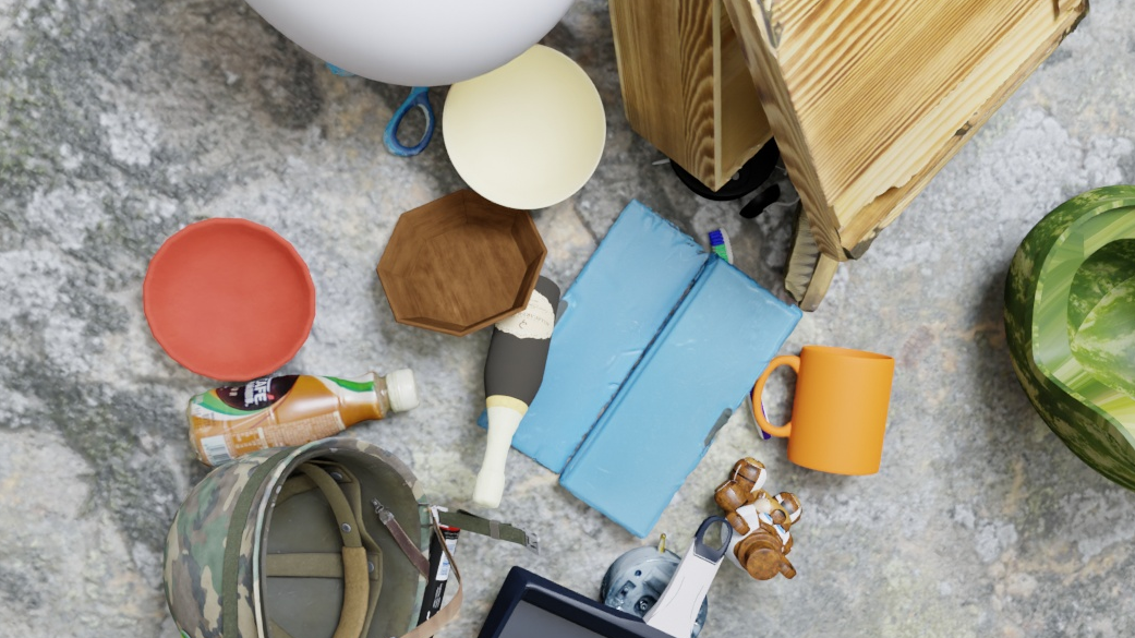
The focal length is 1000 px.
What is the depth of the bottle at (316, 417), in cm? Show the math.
Opposite edges: (189, 433), (413, 379)
True size ≈ 17.7 cm
Apparent size = √((413 − 189)² + (433 − 379)²) = 230 px
Depth = focal length × true size ÷ apparent size = 1000 × 17.7 ÷ 230 = 77.0 cm
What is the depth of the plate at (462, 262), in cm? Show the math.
Opposite edges: (378, 263), (543, 263)
True size ≈ 12.7 cm
Apparent size = 543 − 378 = 165 px
Depth = focal length × true size ÷ apparent size = 1000 × 12.7 ÷ 165 = 77.0 cm
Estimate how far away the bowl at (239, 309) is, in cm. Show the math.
Opposite edges: (142, 299), (315, 299)
True size ≈ 13.2 cm
Apparent size = 315 − 142 = 173 px
Depth = focal length × true size ÷ apparent size = 1000 × 13.2 ÷ 173 = 76.3 cm
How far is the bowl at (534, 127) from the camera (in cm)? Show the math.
Opposite edges: (442, 129), (607, 129)
True size ≈ 12.5 cm
Apparent size = 607 − 442 = 165 px
Depth = focal length × true size ÷ apparent size = 1000 × 12.5 ÷ 165 = 75.8 cm
